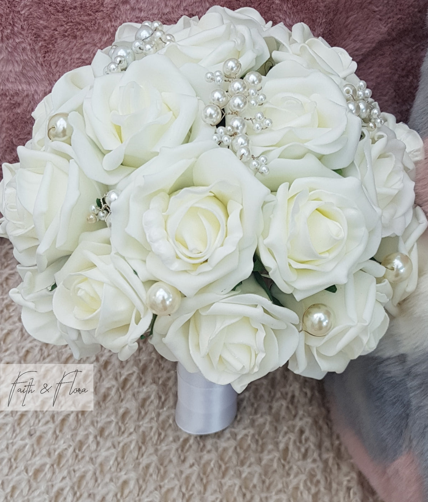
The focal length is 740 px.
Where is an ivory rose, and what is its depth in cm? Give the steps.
Location: (190, 218)
Opposite edges: (116, 248), (265, 188)
Span in pixels = sqrt((265 - 116)^2 + (248 - 188)^2) = 161 px
Real span ≈ 8.3 cm
Depth = focal length * real span / span in pixels = 740 * 8.3 / 161 = 38.1 cm
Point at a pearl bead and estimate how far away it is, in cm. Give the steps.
Location: (163, 299)
Opposite edges: (147, 293), (179, 305)
Span in pixels = sqrt((179 - 147)^2 + (305 - 293)^2) = 34 px
Real span ≈ 1.8 cm
Depth = focal length * real span / span in pixels = 740 * 1.8 / 34 = 39.2 cm
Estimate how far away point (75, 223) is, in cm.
41.3
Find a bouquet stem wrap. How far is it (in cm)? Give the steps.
Location: (203, 403)
Opposite edges: (177, 378), (227, 426)
Span in pixels = sqrt((227 - 177)^2 + (426 - 378)^2) = 69 px
Real span ≈ 5.1 cm
Depth = focal length * real span / span in pixels = 740 * 5.1 / 69 = 54.7 cm
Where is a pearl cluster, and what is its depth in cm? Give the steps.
Location: (236, 111)
Opposite edges: (226, 60), (254, 170)
Span in pixels = sqrt((254 - 226)^2 + (170 - 60)^2) = 114 px
Real span ≈ 6.3 cm
Depth = focal length * real span / span in pixels = 740 * 6.3 / 114 = 40.9 cm
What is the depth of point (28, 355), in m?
0.62
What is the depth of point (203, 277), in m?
0.38
